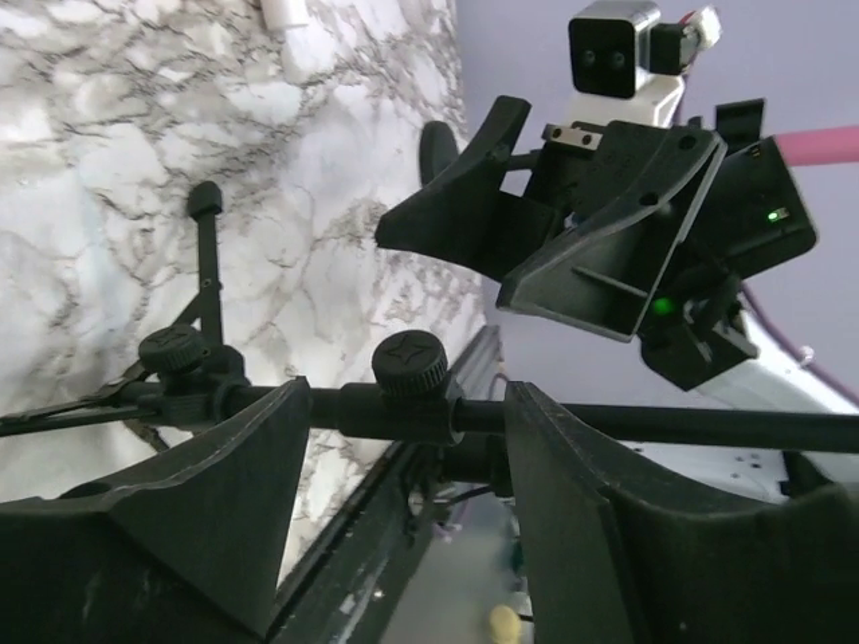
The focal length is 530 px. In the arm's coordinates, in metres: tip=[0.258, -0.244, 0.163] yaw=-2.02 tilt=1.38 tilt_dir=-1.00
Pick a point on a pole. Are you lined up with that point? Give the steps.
Pole: at (643, 424)
Going straight down, the gripper lands at: (196, 394)
Offset right in the image ≈ 0.015 m
Offset up in the image ≈ -0.008 m
Image right, in the arm's axes = (cos(yaw), sin(yaw)) = (cos(-2.02), sin(-2.02)) = (-0.434, -0.901)
Image up, in the arm's axes = (-sin(yaw), cos(yaw)) = (0.901, -0.434)
Move = offset right · image right + offset up · image up = 0.015 · (-0.434, -0.901) + (-0.008) · (0.901, -0.434) = (-0.014, -0.010) m
Goal = tip + move = (0.258, -0.244) + (-0.014, -0.010) = (0.244, -0.254) m
Distance to move = √((-0.014)² + (-0.010)²) = 0.017 m
Lined up (within 0.02 m)? 0.017 < 0.02, so yes
